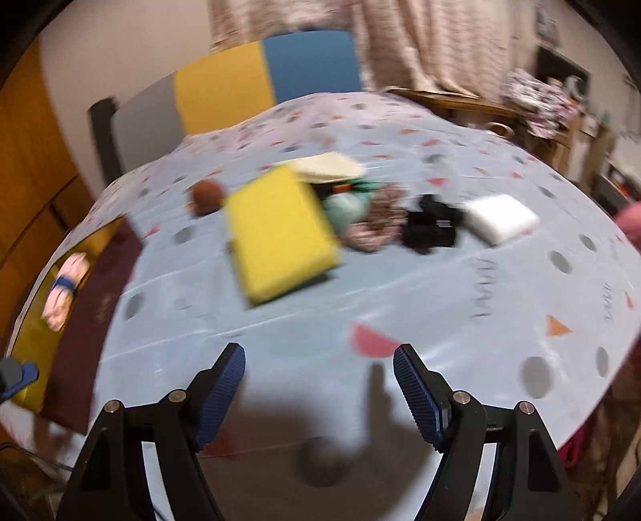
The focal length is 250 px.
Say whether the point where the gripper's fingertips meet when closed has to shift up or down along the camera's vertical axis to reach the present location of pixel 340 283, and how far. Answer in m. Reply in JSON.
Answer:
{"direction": "up", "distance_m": 0.033}

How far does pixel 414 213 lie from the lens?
0.196 metres

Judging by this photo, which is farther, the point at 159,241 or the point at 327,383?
the point at 159,241

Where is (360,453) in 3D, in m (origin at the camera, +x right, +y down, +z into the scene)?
(0.023, 0.096, 0.110)

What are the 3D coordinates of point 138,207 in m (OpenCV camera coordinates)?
(-0.382, -0.154, 0.405)

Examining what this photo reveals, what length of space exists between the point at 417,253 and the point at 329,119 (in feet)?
1.416

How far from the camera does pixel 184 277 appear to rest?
8.85 inches

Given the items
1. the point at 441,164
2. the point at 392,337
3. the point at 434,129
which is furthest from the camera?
the point at 434,129

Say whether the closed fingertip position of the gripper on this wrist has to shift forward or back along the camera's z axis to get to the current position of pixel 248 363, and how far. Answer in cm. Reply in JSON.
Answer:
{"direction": "forward", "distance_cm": 2.7}

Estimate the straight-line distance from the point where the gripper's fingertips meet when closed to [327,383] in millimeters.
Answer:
29

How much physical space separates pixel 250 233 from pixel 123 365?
16.9 centimetres

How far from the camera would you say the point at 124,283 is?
0.766 ft

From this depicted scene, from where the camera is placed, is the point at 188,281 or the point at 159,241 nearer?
the point at 188,281

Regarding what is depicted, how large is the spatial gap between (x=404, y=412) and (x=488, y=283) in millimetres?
126

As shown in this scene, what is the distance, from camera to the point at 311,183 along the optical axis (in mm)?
236

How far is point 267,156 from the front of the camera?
41.9cm

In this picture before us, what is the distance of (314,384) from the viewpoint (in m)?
0.142

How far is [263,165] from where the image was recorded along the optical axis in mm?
388

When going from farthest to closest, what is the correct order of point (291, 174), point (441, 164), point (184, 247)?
1. point (441, 164)
2. point (184, 247)
3. point (291, 174)

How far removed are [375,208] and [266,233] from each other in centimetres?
9.4

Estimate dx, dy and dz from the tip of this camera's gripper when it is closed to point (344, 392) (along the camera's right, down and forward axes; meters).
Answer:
(0.014, 0.030, 0.006)

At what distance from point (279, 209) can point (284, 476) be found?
0.180 m

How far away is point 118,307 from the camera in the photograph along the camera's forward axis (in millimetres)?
211

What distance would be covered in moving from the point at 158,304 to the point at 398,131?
1.625ft

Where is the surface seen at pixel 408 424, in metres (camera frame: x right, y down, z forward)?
(0.051, 0.082, 0.116)

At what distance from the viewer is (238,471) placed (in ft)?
0.351

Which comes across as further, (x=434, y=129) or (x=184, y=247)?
(x=434, y=129)
